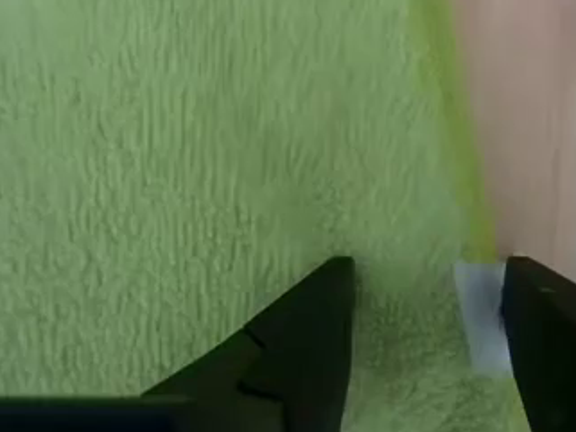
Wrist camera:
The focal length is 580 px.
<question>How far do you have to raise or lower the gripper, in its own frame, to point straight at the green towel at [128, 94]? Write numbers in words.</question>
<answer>Up: thirty-five millimetres</answer>
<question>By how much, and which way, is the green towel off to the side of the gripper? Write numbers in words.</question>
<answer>Left: fifty-six millimetres</answer>
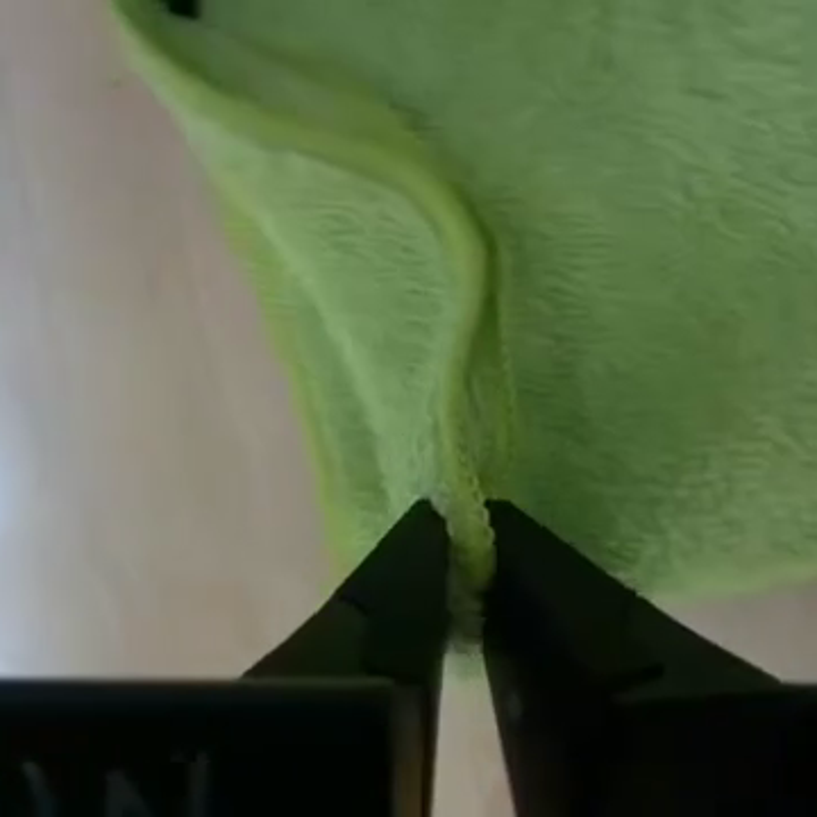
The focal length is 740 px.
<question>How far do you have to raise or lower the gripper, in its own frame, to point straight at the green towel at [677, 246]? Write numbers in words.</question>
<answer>Up: forty-one millimetres</answer>
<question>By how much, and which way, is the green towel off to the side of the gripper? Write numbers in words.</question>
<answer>Right: thirty-five millimetres</answer>
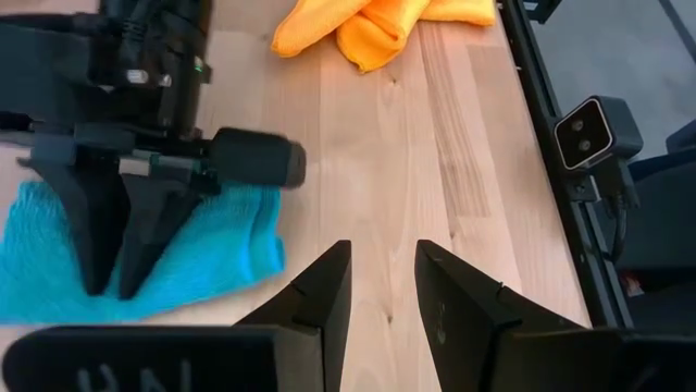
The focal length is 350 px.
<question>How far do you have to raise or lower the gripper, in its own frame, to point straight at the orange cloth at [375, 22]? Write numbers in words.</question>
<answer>Up: ninety-six millimetres</answer>
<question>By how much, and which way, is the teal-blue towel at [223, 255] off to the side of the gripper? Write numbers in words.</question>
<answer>Left: ninety-two millimetres</answer>
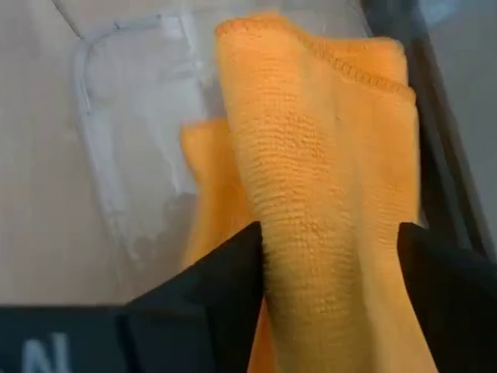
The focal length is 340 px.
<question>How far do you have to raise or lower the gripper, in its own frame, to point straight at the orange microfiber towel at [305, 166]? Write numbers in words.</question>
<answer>Up: twenty-four millimetres</answer>
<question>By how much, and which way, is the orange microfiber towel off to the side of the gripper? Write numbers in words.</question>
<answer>Left: seven millimetres</answer>
